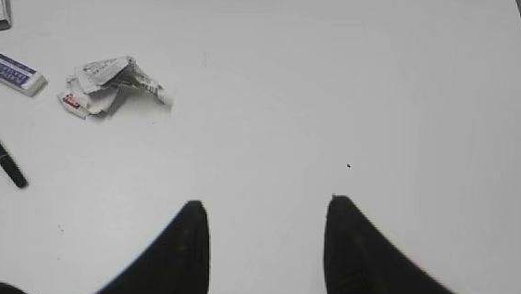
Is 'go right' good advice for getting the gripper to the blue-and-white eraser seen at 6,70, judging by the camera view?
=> no
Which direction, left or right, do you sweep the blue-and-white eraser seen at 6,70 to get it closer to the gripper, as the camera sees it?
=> right
